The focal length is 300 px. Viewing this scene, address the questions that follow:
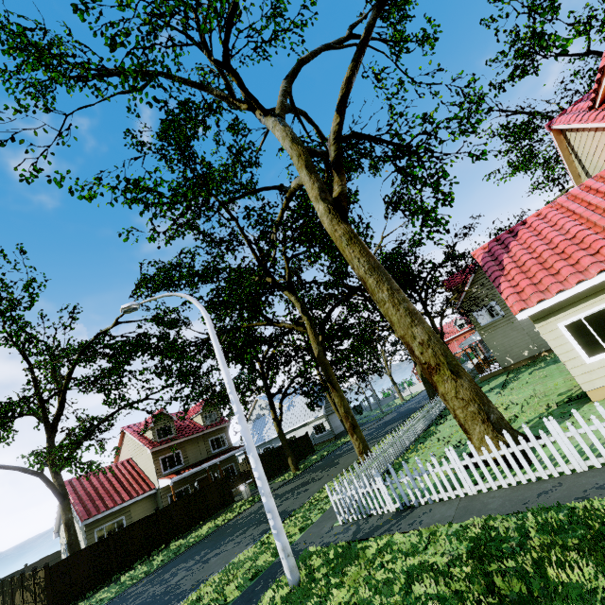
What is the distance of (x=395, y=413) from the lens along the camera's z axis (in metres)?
35.2

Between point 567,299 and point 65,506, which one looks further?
point 65,506

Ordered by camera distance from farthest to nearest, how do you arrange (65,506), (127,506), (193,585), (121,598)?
(127,506) → (65,506) → (121,598) → (193,585)

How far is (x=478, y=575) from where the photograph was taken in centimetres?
474

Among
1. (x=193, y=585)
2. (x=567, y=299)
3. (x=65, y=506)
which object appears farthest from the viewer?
(x=65, y=506)

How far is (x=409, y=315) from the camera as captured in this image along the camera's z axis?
9.78 m

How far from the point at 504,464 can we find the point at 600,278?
20.9ft

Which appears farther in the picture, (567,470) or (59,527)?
(59,527)

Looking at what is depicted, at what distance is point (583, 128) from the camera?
1105 centimetres

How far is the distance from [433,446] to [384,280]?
782 cm

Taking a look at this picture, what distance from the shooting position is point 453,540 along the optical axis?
5867 mm

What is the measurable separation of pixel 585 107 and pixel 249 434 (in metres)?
16.0

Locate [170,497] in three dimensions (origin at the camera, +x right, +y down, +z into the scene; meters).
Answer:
(-10.99, 16.26, 25.20)

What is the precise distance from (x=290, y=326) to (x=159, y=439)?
1744 cm

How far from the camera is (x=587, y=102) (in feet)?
35.9

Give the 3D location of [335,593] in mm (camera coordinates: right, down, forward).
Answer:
(656, 5844, 6082)

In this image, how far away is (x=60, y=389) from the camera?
851 inches

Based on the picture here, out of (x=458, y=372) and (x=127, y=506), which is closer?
(x=458, y=372)

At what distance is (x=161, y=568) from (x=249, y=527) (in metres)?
4.77

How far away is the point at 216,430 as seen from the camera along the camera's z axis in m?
31.2

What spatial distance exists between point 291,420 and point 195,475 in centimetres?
1513

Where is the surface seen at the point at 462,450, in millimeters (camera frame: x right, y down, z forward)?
(5632, 5200, 10633)

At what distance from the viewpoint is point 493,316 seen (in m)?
25.9
